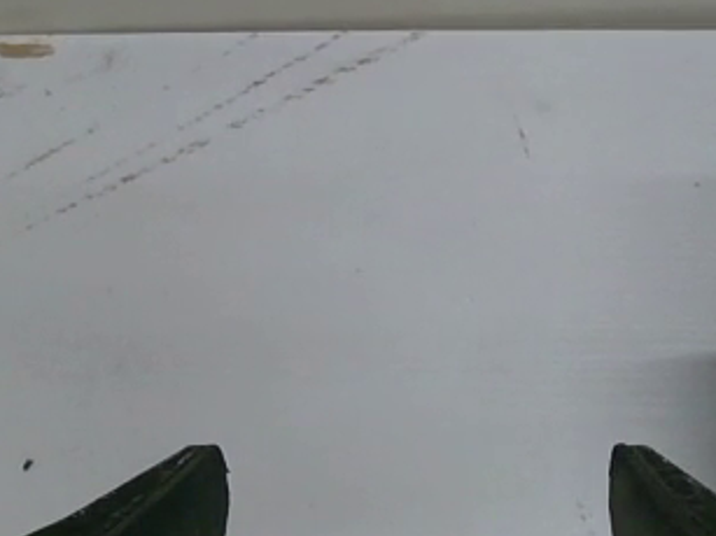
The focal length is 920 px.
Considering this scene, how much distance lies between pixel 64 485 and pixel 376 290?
14.3cm

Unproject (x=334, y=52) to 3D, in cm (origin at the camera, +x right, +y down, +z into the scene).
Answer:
(-1.0, -10.1, 44.6)

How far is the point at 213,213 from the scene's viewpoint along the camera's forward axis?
40.5 cm

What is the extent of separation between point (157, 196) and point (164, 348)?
74mm

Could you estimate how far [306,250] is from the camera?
393mm

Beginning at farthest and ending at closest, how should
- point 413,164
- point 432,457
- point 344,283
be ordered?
point 413,164 → point 344,283 → point 432,457

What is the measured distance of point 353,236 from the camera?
1.296 feet

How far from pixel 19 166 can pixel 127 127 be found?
4.9 centimetres

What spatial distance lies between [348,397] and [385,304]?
0.143ft

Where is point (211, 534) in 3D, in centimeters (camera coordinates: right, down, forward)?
(-2.2, 4.1, 13.9)

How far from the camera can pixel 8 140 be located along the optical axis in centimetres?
43.2

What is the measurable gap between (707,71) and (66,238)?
0.301m

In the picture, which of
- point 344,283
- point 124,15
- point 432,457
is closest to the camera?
point 432,457

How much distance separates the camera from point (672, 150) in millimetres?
407

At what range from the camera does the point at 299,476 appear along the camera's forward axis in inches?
13.49

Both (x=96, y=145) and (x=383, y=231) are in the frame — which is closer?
(x=383, y=231)

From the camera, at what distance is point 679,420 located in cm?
34.3

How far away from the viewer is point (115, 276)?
392mm

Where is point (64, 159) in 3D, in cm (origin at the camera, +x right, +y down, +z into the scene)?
(-12.9, -4.7, 42.5)

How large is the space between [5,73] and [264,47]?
0.395 feet

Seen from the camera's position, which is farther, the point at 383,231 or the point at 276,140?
the point at 276,140

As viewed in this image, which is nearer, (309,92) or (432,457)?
(432,457)

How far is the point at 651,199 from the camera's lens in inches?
15.55
